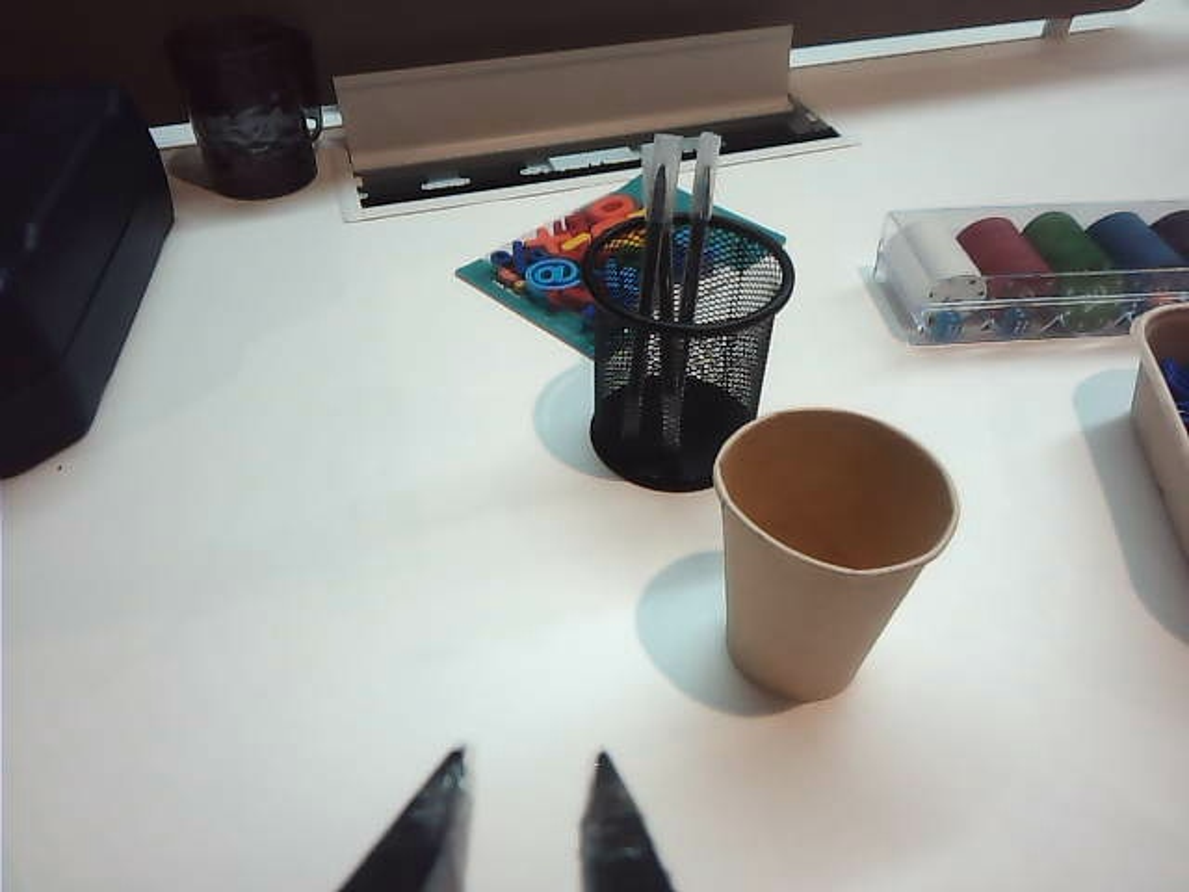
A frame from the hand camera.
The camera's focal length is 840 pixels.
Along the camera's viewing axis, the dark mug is 54 cm out.
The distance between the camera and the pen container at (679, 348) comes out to 34 cm.
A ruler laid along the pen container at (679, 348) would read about 13 cm.
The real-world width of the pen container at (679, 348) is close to 7 cm.
